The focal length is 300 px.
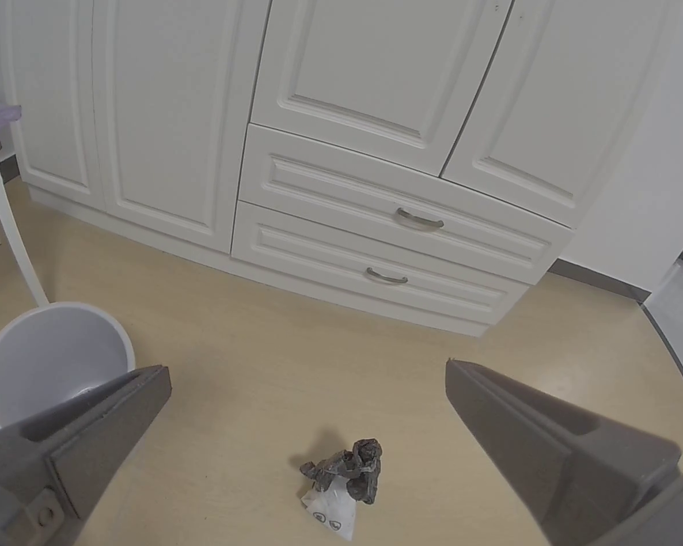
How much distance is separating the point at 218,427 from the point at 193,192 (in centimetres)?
51.7

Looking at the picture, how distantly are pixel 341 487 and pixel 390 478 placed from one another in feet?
0.544

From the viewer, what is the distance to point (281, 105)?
49.1 cm

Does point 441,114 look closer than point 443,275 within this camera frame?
Yes

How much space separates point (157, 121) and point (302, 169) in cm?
34.1

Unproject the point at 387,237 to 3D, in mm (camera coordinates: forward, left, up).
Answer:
(678, -105, 80)

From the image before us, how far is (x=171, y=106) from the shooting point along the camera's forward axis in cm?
49.0

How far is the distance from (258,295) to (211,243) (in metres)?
0.191

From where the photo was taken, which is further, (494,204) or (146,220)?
(146,220)

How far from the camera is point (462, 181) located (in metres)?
0.584

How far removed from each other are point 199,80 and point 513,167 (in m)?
0.661

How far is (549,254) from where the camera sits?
0.690 meters

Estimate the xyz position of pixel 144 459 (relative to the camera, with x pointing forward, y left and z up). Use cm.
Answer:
(43.5, 33.8, -35.6)

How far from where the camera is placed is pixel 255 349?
68.5 centimetres

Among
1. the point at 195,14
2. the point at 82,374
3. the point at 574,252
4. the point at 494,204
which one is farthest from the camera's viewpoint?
the point at 574,252

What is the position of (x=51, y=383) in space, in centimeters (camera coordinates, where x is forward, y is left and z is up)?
(37.4, 49.7, -22.3)

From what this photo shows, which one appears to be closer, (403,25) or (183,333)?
(403,25)

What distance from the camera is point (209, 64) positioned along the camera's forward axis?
17.14 inches

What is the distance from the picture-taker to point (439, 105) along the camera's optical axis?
48.5 cm

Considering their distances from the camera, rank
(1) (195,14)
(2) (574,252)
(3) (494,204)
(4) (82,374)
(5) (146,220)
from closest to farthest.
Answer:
(1) (195,14) < (4) (82,374) < (3) (494,204) < (5) (146,220) < (2) (574,252)

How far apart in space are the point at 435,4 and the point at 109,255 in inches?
38.44

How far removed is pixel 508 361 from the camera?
91.2 centimetres

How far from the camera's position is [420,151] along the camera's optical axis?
0.547 meters
